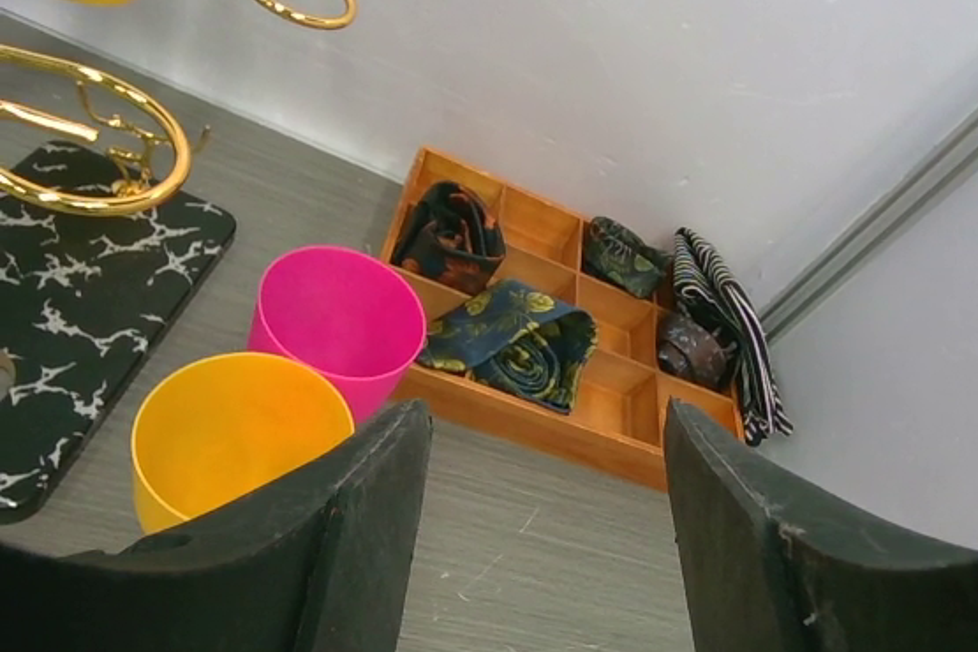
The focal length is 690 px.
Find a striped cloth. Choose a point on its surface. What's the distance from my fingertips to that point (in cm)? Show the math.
Where the fingertips would meet: pixel (544, 415), depth ≈ 14.9 cm
Striped cloth: pixel (711, 296), depth ≈ 63.9 cm
Forward = object depth − fingertip depth = 63.9 − 14.9 = 49.0 cm
Right of the fingertips ≈ 14.7 cm
Down from the fingertips ≈ -5.0 cm
Straight-line distance = √(forward² + right² + down²) = √(49.0² + 14.7² + (-5.0)²) = 51.4 cm
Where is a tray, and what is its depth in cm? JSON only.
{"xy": [585, 437], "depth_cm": 53.9}
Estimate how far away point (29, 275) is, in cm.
42.7
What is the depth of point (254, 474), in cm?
35.8
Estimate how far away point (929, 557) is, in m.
0.063
